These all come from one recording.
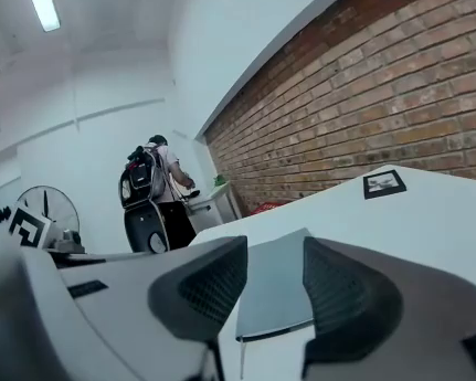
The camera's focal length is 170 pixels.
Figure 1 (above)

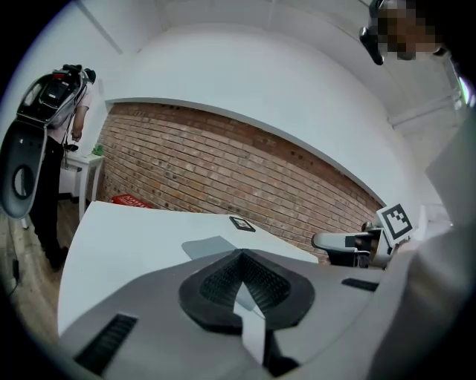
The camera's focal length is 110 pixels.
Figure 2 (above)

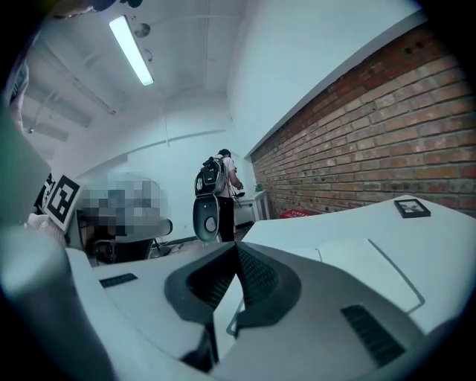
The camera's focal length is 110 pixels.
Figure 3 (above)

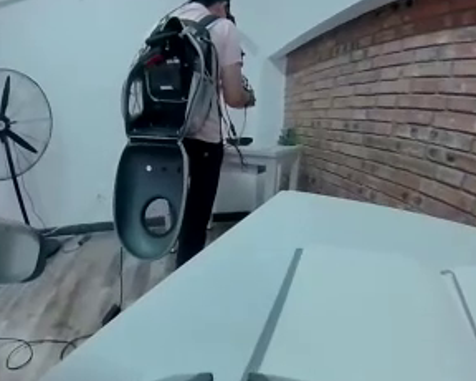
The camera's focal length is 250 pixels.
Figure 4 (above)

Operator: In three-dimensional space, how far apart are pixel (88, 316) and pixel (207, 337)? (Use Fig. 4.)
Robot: 4.3 ft
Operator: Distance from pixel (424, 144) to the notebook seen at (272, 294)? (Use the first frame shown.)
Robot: 2.1 ft
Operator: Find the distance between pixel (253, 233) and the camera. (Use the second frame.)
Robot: 1.8 ft
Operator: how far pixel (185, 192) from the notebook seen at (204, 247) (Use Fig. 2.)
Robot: 2.1 ft
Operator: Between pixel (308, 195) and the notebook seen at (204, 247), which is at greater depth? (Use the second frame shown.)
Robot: Pixel (308, 195)
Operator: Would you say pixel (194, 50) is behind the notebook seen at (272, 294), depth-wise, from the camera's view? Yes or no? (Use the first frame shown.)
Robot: Yes
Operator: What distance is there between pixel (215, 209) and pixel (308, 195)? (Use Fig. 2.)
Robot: 2.5 ft
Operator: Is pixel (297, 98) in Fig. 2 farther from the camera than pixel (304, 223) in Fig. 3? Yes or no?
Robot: Yes
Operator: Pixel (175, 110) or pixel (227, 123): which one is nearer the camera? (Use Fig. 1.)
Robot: Pixel (227, 123)
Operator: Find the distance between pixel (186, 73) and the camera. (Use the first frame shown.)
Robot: 5.2 ft
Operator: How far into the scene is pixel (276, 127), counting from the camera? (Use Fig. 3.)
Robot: 3.4 ft
